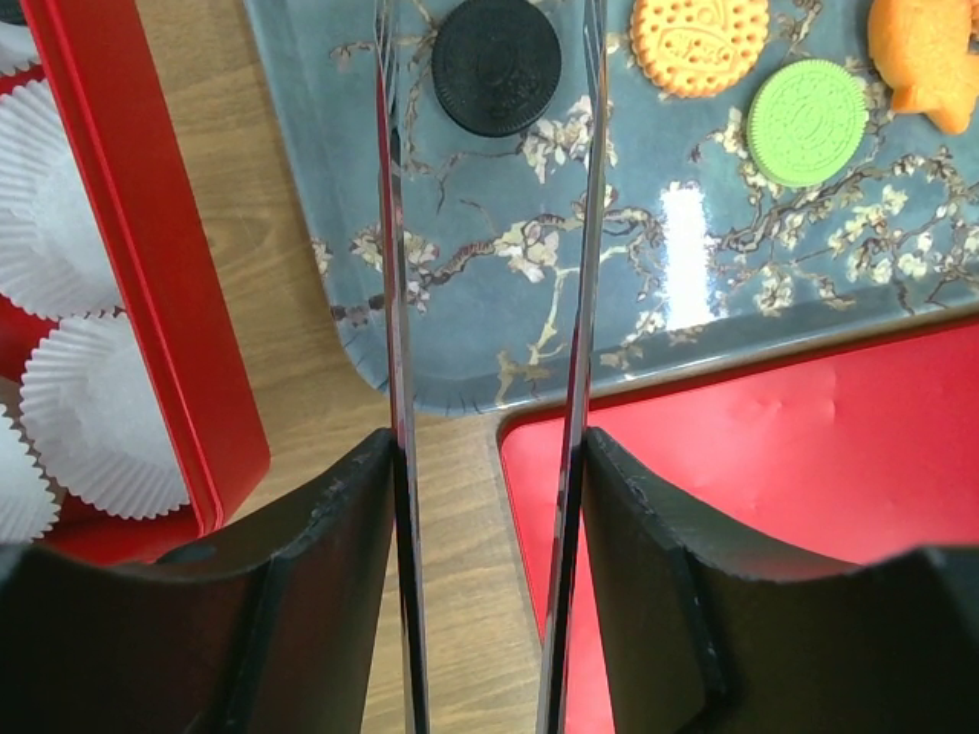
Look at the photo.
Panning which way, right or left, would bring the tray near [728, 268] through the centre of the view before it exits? Right
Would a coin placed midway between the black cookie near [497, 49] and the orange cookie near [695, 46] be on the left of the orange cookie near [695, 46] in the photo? Yes
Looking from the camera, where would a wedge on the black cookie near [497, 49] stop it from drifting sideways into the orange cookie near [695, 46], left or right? Right
